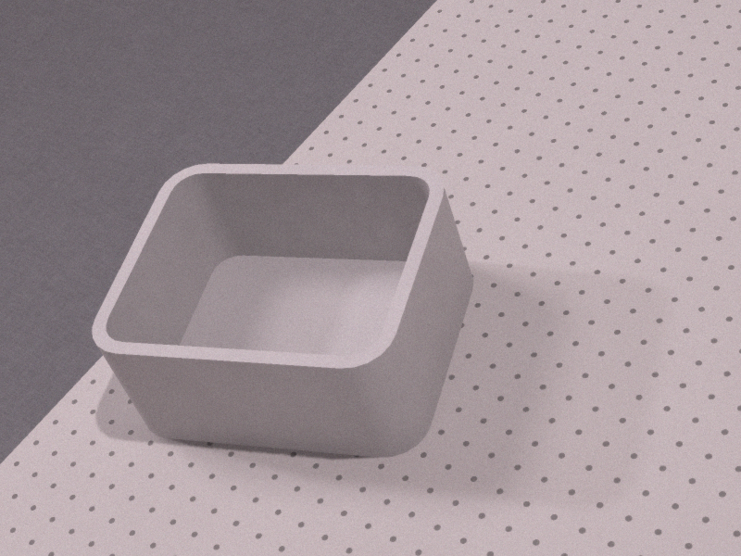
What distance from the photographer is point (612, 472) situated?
0.415 m

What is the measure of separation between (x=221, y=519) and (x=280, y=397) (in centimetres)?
4.3

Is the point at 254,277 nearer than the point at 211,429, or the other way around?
the point at 211,429

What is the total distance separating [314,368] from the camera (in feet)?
1.355

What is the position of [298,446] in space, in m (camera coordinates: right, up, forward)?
(-0.022, -0.051, 0.448)

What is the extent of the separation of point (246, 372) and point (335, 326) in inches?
2.29

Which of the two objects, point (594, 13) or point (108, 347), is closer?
point (108, 347)

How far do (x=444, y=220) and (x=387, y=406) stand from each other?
6.2cm

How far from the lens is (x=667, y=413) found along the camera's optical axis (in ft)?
1.389

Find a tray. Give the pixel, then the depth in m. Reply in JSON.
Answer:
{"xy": [294, 296], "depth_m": 0.490}

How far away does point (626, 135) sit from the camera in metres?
0.505

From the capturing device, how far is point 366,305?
479 mm

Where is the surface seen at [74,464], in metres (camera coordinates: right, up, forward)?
(-0.094, -0.059, 0.470)

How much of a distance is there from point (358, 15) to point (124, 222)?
1.324 feet

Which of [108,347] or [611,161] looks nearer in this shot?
[108,347]

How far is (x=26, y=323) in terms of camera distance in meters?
1.614

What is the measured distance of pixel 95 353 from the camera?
1.554 metres

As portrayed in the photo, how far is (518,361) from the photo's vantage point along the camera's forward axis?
451 mm
